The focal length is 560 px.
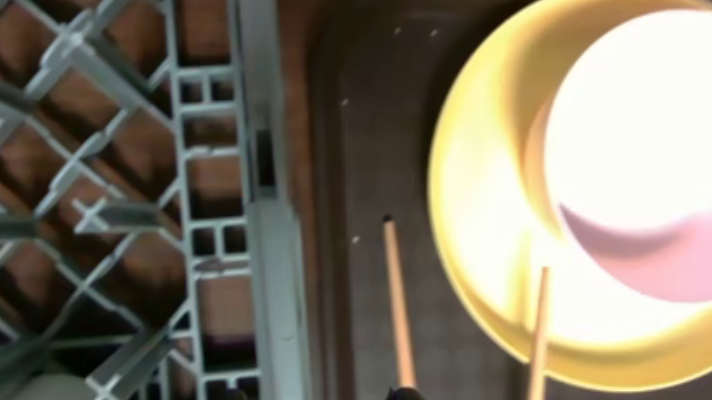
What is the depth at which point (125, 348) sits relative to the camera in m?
0.194

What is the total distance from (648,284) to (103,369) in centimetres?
22.3

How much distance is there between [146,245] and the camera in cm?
24.4

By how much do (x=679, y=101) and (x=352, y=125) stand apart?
145mm

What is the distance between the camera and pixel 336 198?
0.262 metres

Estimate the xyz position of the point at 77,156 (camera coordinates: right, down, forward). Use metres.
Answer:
(-0.118, -0.018, 0.228)

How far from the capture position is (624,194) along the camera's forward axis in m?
0.275

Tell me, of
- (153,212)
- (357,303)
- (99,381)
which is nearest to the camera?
(99,381)

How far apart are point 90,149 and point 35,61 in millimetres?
50

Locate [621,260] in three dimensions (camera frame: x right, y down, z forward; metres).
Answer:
(0.121, 0.028, 0.268)

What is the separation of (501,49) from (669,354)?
163mm

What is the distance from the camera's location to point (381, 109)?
26.8cm

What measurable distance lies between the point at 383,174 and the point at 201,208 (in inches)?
3.36

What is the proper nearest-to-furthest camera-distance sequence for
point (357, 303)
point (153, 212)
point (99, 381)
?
point (99, 381) → point (153, 212) → point (357, 303)

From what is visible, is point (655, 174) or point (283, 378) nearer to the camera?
point (283, 378)

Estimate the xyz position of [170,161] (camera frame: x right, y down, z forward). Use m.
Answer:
(-0.084, -0.017, 0.248)

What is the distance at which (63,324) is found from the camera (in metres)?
0.231

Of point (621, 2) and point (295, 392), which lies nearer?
point (295, 392)

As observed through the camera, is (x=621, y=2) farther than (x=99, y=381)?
Yes

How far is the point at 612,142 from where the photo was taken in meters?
0.271

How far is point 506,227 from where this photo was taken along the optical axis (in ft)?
0.888

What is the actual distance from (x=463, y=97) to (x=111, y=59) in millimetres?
155

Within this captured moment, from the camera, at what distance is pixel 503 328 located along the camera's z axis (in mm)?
262
